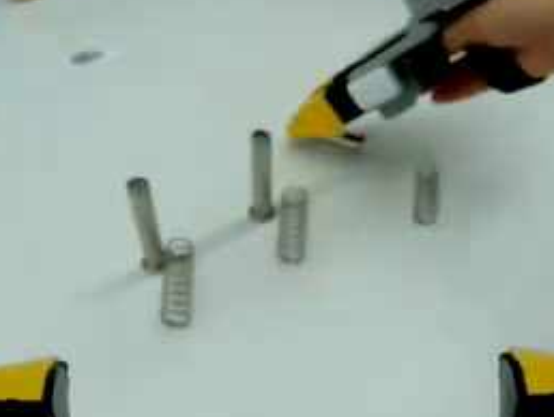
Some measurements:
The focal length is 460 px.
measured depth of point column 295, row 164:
325 mm
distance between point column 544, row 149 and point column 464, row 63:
138 mm
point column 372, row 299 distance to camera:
235 mm
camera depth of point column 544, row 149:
344 mm
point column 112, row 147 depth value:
338 mm
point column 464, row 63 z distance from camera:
271 mm
